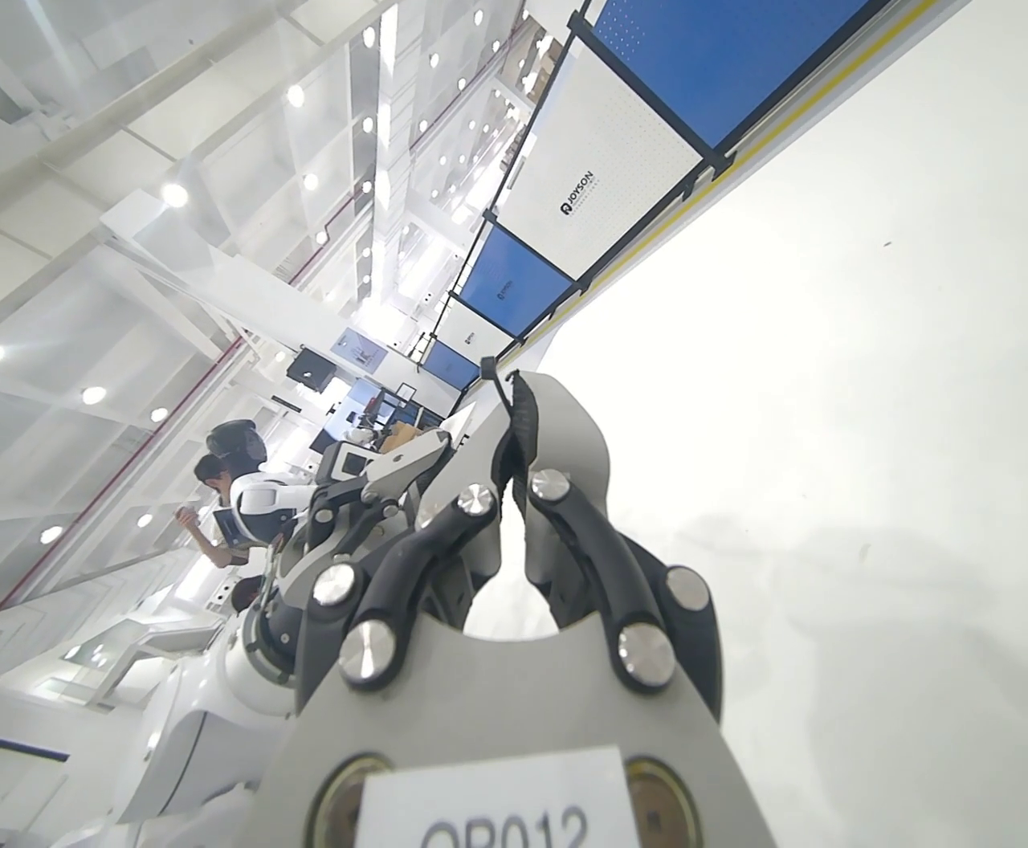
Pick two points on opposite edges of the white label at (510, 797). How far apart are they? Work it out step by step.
Physical size: about 3.4 cm
Edges: (362, 797), (628, 797)
Apparent size = 628 - 362 = 266 px
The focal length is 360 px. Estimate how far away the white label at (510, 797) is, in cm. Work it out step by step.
Depth = focal length * physical size / apparent size = 360 * 3.4 / 266 = 4.6 cm
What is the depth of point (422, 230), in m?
6.208
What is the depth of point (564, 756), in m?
0.049
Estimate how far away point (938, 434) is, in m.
0.142
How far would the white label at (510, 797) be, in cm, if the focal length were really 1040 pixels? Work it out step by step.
Depth = focal length * physical size / apparent size = 1040 * 3.4 / 266 = 13.3 cm
